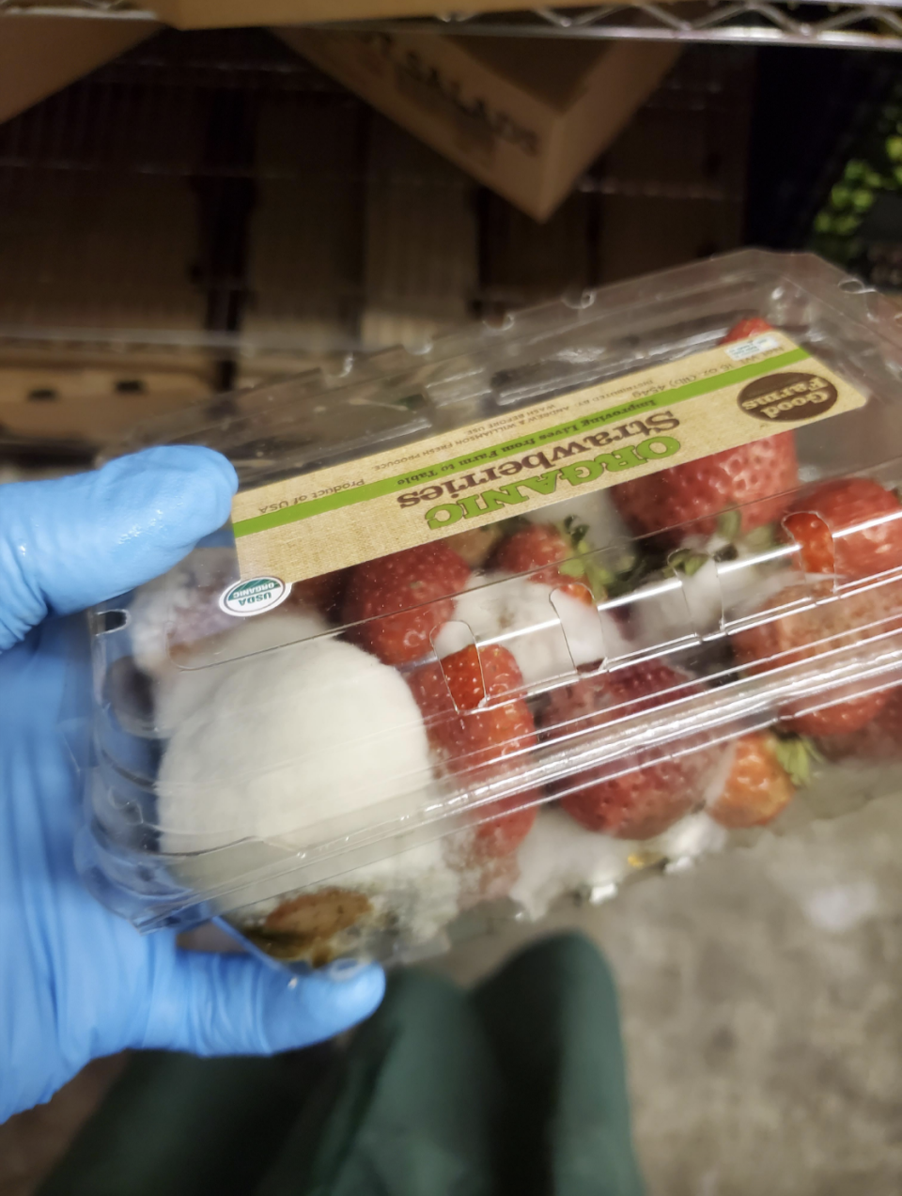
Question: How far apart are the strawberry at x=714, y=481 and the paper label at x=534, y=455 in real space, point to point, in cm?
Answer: Around 3.9 cm.

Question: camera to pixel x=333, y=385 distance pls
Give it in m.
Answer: Around 0.292 m.

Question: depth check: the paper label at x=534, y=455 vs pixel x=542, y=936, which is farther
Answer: Pixel x=542, y=936.

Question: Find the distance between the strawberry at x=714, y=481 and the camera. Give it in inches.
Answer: Around 9.3 in.

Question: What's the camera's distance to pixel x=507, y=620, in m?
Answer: Around 0.225 m.

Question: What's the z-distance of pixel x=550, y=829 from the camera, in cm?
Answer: Around 24.7 cm.

